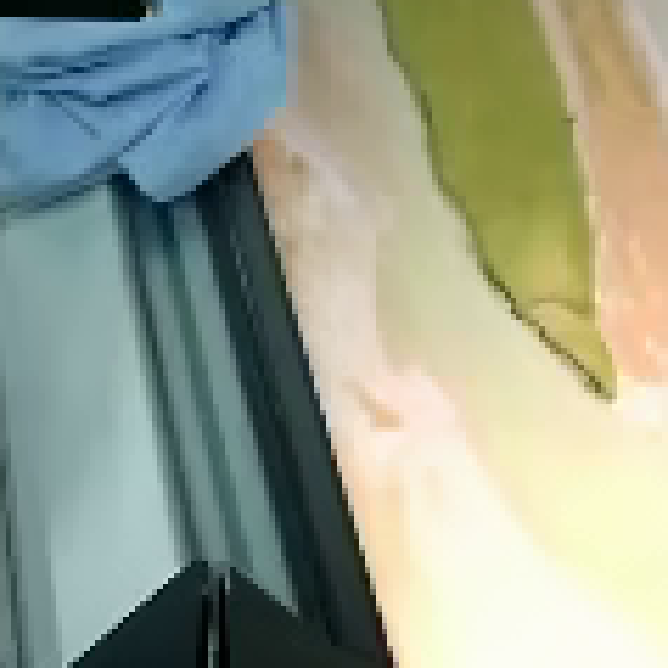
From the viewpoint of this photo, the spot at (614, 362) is 505 mm away.
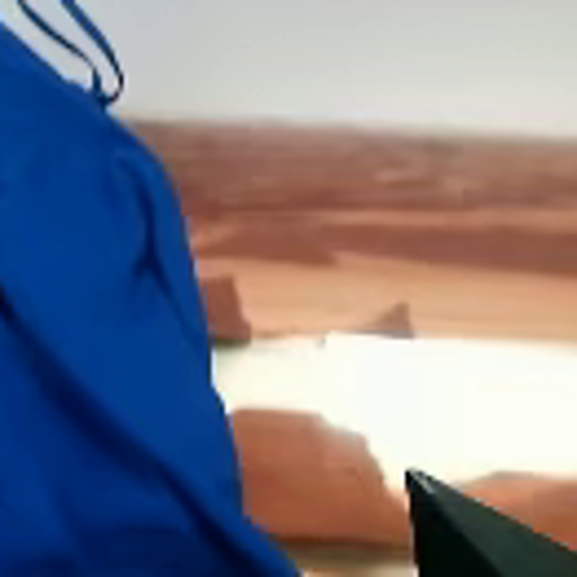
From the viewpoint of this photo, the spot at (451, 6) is 567 mm away.
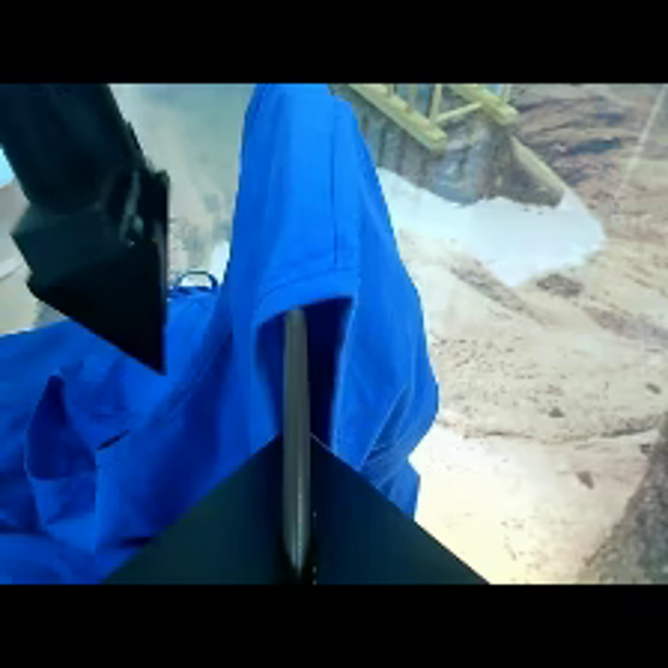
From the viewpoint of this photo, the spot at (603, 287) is 629 mm away.
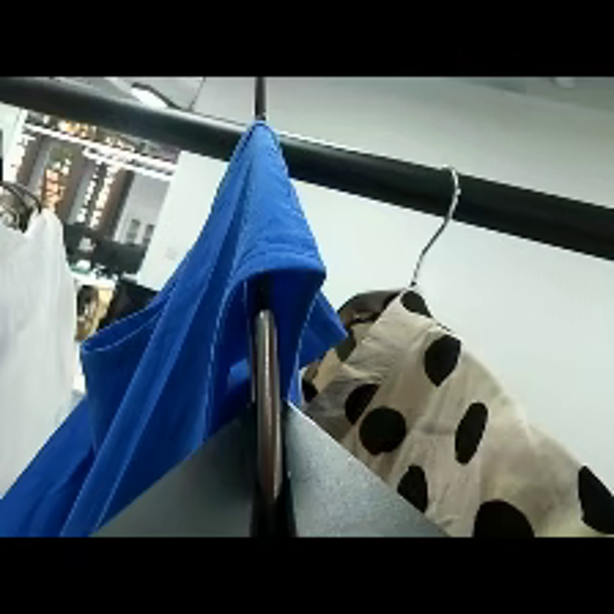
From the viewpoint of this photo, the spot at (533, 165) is 2277 mm away.
